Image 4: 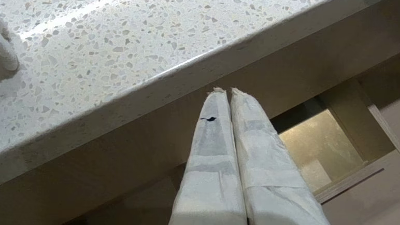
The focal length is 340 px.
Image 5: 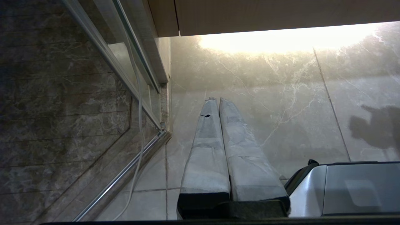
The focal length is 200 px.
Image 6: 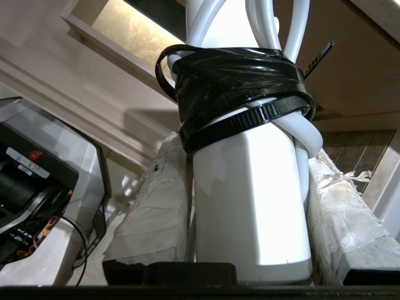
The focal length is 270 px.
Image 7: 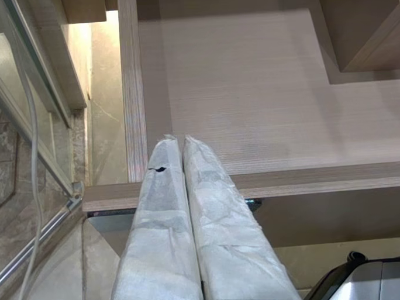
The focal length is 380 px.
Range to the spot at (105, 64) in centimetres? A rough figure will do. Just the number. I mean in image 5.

75

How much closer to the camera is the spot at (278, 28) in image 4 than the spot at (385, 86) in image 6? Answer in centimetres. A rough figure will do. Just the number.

24

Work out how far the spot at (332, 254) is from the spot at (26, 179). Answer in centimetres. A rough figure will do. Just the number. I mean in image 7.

54

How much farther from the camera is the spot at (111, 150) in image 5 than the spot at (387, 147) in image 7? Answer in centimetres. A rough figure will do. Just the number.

16

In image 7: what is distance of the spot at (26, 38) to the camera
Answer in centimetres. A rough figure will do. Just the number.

44

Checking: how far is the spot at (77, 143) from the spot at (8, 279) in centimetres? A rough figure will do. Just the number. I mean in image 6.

44

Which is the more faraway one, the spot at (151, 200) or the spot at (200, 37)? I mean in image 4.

spot at (151, 200)

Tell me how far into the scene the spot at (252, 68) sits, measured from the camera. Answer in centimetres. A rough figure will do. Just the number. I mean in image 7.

50

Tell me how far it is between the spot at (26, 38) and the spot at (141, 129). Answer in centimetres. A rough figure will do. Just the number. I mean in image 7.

25

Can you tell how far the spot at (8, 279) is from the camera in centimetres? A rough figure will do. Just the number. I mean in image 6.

81

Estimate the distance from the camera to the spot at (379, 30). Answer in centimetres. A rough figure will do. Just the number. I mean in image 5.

80

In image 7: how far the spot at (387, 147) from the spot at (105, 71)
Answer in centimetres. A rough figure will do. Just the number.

54

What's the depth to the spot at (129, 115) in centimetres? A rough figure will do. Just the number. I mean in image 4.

21

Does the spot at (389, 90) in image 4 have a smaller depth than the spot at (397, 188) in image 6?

nope

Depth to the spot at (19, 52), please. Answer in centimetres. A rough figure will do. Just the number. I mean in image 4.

19

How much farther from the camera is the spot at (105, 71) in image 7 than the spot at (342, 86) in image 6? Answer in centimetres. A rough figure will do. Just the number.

24

